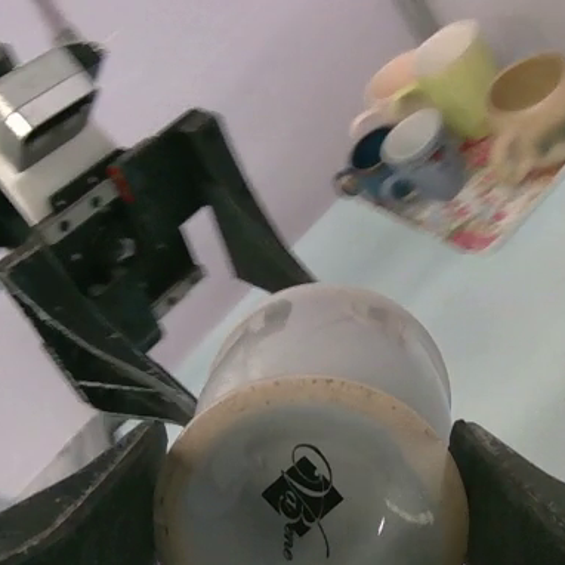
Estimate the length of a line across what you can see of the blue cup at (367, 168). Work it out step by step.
Actual span ~ 8.2 cm
Edge pixels: (357, 141), (379, 201)
Apparent span = sqrt((379 - 357)**2 + (201 - 141)**2) = 64 px
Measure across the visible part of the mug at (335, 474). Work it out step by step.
Actual span ~ 5.5 cm
Edge pixels: (160, 474), (457, 474)
Apparent span = 457 - 160 = 297 px
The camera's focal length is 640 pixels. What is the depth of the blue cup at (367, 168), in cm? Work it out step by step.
Depth = focal length * actual span / apparent span = 640 * 8.2 / 64 = 82.0 cm
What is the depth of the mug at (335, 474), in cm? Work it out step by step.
Depth = focal length * actual span / apparent span = 640 * 5.5 / 297 = 11.9 cm
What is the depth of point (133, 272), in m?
0.34
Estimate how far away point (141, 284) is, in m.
0.34
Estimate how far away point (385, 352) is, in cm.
13.0
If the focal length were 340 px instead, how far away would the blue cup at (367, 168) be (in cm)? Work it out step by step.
Depth = focal length * actual span / apparent span = 340 * 8.2 / 64 = 43.6 cm
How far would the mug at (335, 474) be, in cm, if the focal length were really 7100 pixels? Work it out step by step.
Depth = focal length * actual span / apparent span = 7100 * 5.5 / 297 = 131.5 cm
